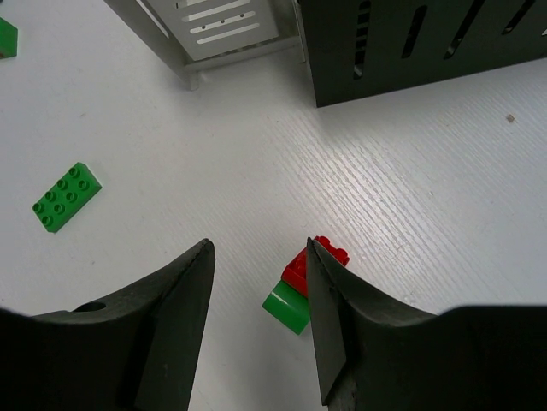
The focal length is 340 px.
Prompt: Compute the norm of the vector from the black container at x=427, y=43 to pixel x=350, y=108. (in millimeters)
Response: Around 78 millimeters, point to point.

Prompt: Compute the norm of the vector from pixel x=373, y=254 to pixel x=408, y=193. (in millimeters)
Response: Around 55 millimeters, point to point.

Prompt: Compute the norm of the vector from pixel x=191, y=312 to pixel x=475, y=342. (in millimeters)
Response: Around 94 millimeters, point to point.

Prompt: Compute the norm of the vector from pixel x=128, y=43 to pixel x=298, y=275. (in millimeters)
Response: Around 284 millimeters, point to point.

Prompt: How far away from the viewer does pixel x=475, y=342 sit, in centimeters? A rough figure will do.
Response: Estimated at 3 centimeters.

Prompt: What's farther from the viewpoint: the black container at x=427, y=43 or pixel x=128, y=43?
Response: That's pixel x=128, y=43.

